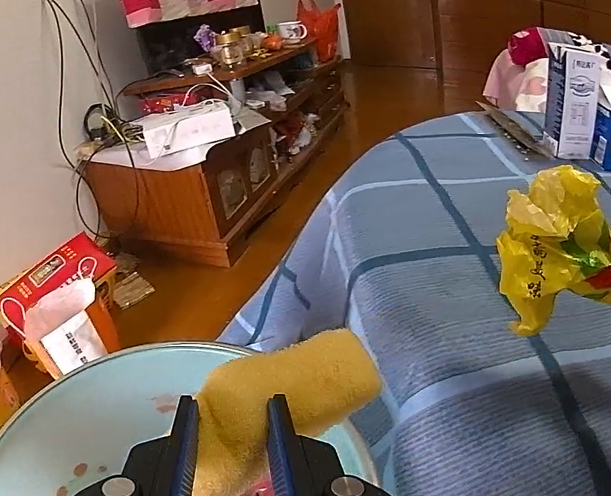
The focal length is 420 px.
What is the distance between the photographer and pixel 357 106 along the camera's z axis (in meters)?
2.76

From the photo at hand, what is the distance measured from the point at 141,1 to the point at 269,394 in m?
1.43

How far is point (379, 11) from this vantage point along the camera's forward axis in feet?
11.56

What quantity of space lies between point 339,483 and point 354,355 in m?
0.06

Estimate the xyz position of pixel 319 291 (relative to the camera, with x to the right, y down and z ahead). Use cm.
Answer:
(1.3, 3.9, 38.2)

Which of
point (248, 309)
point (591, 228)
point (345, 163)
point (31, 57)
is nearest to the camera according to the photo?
point (591, 228)

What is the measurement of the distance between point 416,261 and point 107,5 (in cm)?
153.2

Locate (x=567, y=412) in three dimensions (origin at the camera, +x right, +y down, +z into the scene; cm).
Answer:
(13.2, 7.2, 16.6)

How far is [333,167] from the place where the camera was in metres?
1.91

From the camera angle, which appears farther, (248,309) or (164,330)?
(164,330)

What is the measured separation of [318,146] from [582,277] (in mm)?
1841

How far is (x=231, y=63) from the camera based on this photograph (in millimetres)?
1321

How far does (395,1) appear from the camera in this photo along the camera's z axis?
340.0 centimetres

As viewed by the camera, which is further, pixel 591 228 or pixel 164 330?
pixel 164 330

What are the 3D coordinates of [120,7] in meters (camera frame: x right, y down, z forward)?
(-0.638, -0.934, 1.296)

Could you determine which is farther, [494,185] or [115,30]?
[115,30]

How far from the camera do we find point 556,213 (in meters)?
0.14

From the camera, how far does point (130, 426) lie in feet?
0.85

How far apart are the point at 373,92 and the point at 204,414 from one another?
327.4cm

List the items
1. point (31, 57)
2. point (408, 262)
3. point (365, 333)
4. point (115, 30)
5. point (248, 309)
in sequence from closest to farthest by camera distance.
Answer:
point (365, 333)
point (408, 262)
point (248, 309)
point (31, 57)
point (115, 30)

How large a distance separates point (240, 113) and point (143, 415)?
3.767 ft

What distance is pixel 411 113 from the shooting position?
260.0 centimetres

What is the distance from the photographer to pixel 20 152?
103.3 centimetres
